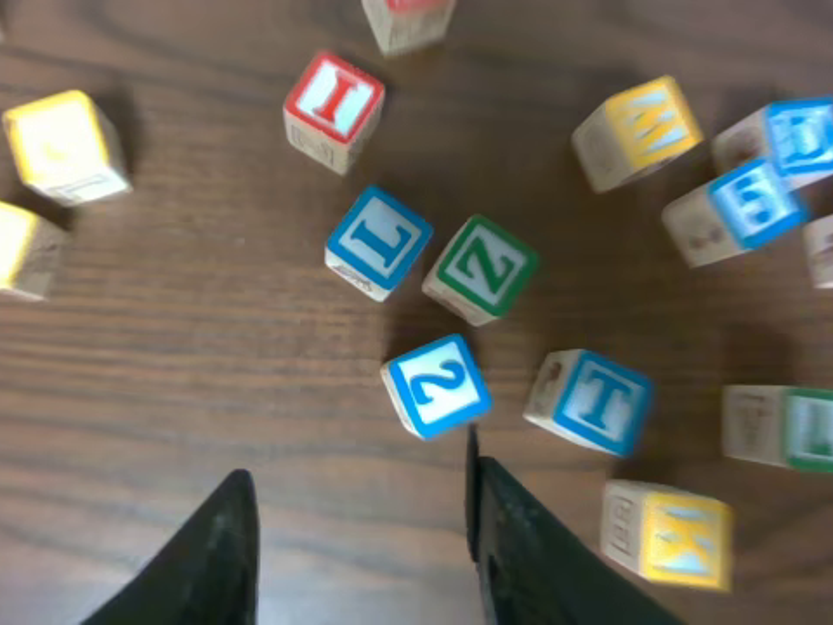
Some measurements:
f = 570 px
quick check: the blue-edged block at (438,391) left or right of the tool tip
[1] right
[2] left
[1]
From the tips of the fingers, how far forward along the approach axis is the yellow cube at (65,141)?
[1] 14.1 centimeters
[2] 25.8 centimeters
[1]
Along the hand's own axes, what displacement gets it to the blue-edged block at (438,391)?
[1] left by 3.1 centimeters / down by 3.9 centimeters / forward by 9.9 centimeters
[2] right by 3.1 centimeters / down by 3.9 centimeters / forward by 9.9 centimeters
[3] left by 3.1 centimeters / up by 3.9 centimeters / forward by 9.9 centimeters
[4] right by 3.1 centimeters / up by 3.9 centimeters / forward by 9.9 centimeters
[2]
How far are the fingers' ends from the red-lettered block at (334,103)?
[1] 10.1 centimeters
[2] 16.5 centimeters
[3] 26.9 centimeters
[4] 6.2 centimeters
[2]
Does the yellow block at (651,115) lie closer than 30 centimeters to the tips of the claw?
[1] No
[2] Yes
[2]
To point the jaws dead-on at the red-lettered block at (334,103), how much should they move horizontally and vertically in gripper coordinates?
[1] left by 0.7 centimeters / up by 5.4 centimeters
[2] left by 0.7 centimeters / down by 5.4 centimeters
[1]
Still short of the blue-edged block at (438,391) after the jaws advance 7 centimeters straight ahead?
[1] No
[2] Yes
[2]
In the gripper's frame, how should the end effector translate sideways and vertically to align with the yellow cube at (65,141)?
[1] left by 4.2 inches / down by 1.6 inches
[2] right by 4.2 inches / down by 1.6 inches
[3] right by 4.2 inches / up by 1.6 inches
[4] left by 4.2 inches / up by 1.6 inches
[4]
